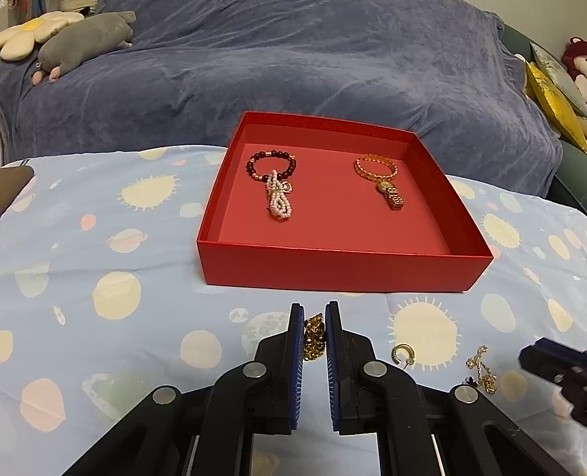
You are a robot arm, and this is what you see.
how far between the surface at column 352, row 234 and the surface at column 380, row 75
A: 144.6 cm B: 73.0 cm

B

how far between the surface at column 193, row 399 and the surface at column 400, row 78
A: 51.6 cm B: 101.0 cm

B

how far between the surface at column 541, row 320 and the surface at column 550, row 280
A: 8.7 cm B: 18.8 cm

A

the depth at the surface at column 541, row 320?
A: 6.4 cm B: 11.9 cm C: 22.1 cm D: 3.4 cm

C

